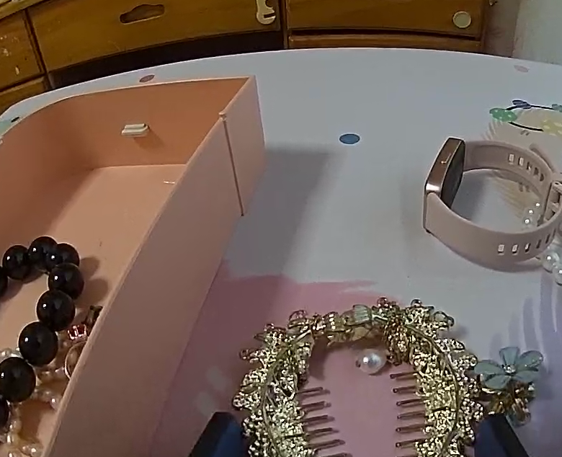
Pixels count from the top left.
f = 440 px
Query: The surface at (4, 259) is how far from the surface at (27, 280)?
(A) 1.5 centimetres (B) 2.6 centimetres (C) 4.7 centimetres
Result: (A)
Query: So how far is the surface at (114, 429) from the surface at (181, 235)?
(A) 6.2 centimetres (B) 4.4 centimetres
Result: (A)
Query: Need depth of the surface at (83, 416) from the camera.
(A) 8.9 centimetres (B) 4.3 centimetres
Result: (A)
